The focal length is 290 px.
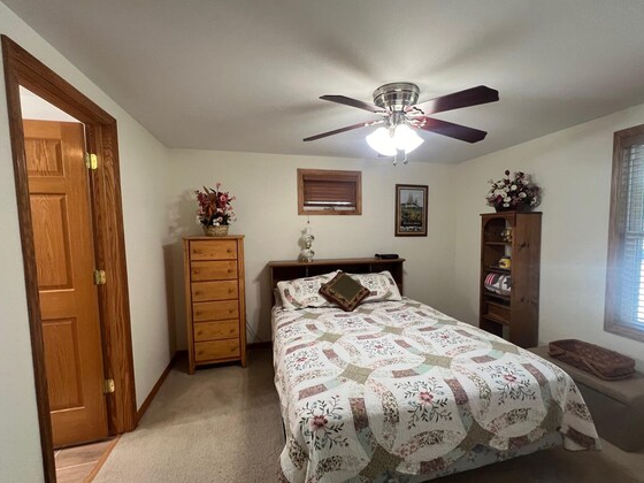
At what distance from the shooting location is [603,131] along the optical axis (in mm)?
2270

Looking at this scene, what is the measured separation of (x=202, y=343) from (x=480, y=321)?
121 inches

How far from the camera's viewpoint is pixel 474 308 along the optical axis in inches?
144

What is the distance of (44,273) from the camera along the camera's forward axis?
6.29 feet

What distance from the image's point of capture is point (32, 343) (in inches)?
51.2

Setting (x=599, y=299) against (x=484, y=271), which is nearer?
(x=599, y=299)

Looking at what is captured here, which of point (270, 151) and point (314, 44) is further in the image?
point (270, 151)

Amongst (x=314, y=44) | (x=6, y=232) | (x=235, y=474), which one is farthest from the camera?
(x=235, y=474)

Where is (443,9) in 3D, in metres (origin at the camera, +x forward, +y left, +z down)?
(1.18, -0.49, -0.93)

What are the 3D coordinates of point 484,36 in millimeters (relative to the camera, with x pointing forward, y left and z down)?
(1327, -754, -941)

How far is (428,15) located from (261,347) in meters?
3.36

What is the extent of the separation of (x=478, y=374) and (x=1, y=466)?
2058 millimetres

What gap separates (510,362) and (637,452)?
113cm

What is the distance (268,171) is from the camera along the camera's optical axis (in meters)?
3.47

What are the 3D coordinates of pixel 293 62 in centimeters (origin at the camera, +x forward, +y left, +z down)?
(158, 14, -94)

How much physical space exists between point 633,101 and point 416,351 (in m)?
2.35

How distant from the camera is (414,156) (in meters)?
3.58

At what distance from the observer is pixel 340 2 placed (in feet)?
3.83

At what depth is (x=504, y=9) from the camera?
1164 millimetres

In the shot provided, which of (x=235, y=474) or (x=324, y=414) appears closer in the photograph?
(x=324, y=414)

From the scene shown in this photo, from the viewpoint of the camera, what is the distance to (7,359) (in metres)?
1.18

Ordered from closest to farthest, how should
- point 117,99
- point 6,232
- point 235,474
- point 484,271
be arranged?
point 6,232
point 235,474
point 117,99
point 484,271

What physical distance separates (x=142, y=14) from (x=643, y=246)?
3403 millimetres
